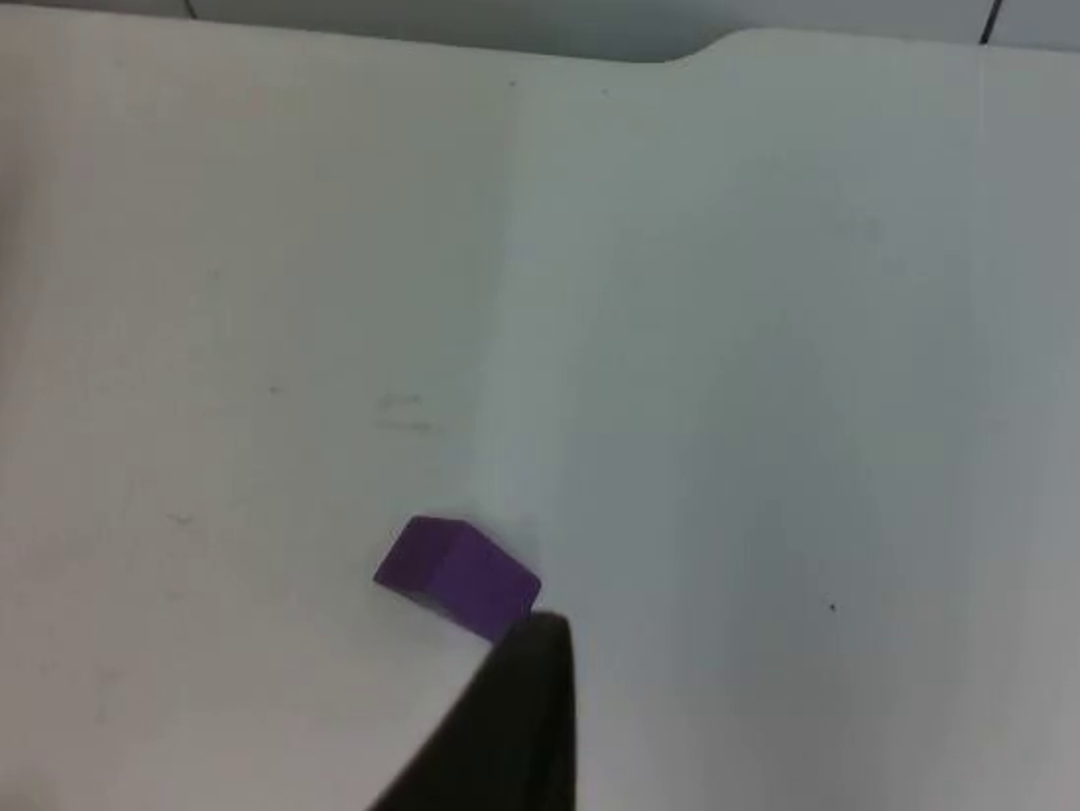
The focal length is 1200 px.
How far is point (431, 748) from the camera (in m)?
0.09
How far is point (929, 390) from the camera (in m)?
0.49
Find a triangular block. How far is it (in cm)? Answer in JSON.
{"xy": [457, 575], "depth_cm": 42.2}
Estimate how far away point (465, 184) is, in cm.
53.5
